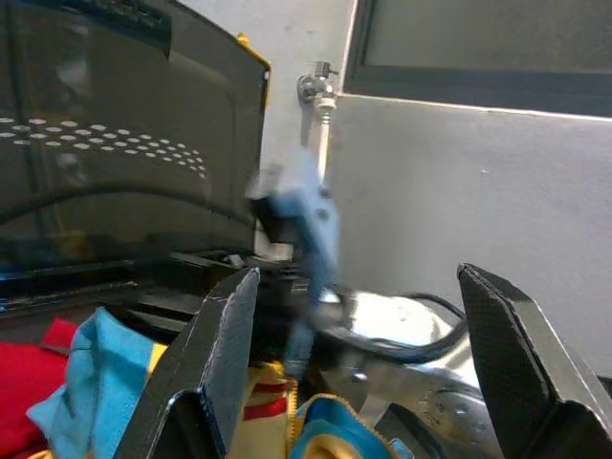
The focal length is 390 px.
In this image, which is closer: the spot at pixel <82, 136> or the spot at pixel <154, 192>? The spot at pixel <82, 136>.
Which is the closer of the two, the spot at pixel <540, 229> or the spot at pixel <175, 70>? The spot at pixel <175, 70>.
Say the depth of the spot at pixel <487, 218>. Approx. 68.3 cm.
How far away from the viewer does the spot at pixel <285, 54> sit? Approx. 76.6 cm.
Looking at this photo, what's the depth of the spot at pixel <325, 208>? Approx. 17.7 cm.
Say how far the spot at pixel <487, 218> is from the spot at pixel <540, 229>. Approx. 8.6 cm.
Measure the straight-line distance from the spot at pixel <82, 136> to the spot at pixel <285, 54>. Approx. 48.8 cm.
